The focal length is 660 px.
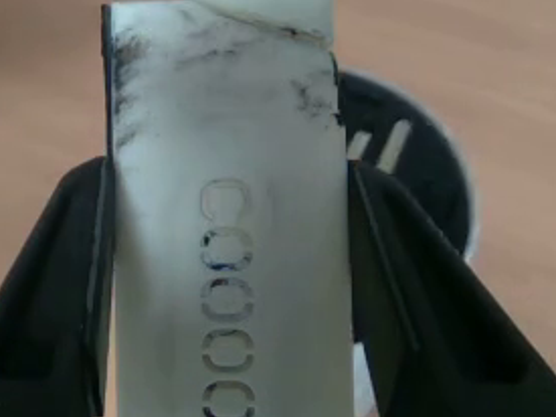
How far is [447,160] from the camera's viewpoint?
331 millimetres

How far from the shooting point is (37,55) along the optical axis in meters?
0.612

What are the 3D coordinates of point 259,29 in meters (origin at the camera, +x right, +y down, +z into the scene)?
(-0.004, -0.037, 0.136)

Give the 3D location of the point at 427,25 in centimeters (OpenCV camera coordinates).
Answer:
(13.8, -17.5, 65.0)

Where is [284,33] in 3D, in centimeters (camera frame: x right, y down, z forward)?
(0.1, -3.6, 13.8)

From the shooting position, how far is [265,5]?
0.137 meters

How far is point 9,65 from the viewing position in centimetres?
60.4

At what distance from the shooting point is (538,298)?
495 millimetres

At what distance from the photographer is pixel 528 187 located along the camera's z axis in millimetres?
550

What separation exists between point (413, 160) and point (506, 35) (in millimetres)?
377

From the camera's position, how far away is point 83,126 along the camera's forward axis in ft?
1.849

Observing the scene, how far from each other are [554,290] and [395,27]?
0.287m

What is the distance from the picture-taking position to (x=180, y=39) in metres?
0.134

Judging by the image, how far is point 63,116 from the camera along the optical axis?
57.0cm
